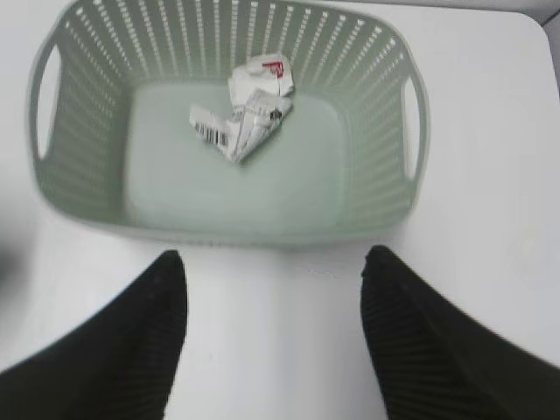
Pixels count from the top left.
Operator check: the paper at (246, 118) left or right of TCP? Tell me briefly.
Measured against the claw, the paper at (246, 118) lies left.

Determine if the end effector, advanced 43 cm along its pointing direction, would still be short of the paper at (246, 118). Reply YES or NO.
NO.

